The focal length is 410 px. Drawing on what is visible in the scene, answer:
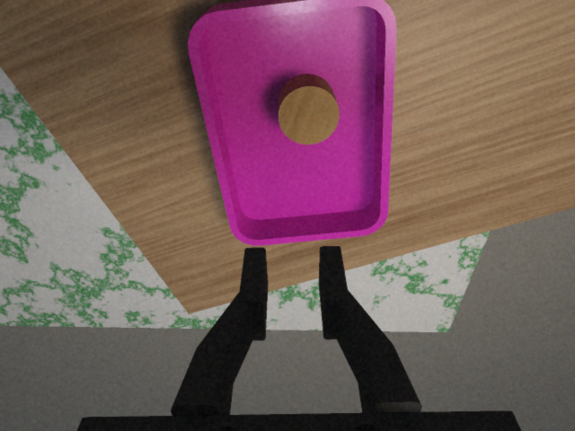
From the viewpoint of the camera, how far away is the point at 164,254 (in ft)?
1.44

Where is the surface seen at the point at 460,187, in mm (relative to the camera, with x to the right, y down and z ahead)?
(169, -28, 395)

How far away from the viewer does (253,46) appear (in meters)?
0.31

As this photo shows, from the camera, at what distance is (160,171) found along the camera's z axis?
379mm

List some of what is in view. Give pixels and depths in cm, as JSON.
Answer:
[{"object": "cylinder", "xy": [307, 109], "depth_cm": 31.2}, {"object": "tray", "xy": [252, 138], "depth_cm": 35.9}]

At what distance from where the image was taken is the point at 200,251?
0.44 m

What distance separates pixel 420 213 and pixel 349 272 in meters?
0.10

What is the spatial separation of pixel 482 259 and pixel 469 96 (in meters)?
1.38

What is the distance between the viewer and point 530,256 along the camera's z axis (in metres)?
1.55

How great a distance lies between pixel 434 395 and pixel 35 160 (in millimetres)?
2221

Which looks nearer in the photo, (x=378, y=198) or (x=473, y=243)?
(x=378, y=198)

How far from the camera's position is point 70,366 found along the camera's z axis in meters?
1.90

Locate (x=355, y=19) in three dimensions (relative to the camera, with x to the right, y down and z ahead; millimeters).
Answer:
(51, -147, 304)

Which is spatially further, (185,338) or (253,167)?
(185,338)

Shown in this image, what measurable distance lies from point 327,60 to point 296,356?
174.8 cm

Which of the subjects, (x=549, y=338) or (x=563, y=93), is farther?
(x=549, y=338)

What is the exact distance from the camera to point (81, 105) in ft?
1.12

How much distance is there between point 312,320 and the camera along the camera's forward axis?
50.4cm
